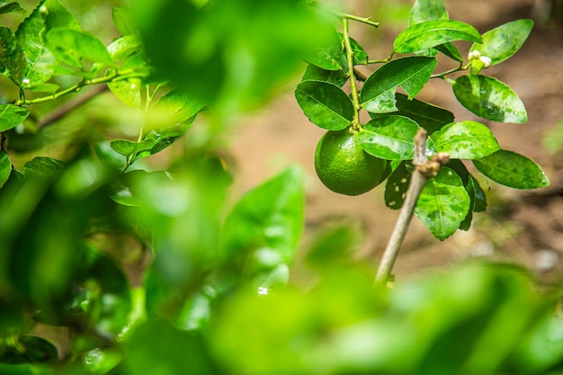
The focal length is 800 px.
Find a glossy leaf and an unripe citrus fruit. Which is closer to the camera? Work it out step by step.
Glossy leaf: pixel (264, 226), depth ≈ 36.7 cm
Unripe citrus fruit: pixel (348, 164), depth ≈ 54.6 cm
Comparison: 36.7 < 54.6
Answer: glossy leaf
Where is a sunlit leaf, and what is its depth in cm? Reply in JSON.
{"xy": [433, 35], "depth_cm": 51.8}
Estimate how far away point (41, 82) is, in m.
0.508
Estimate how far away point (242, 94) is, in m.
0.315
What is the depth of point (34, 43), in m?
0.512
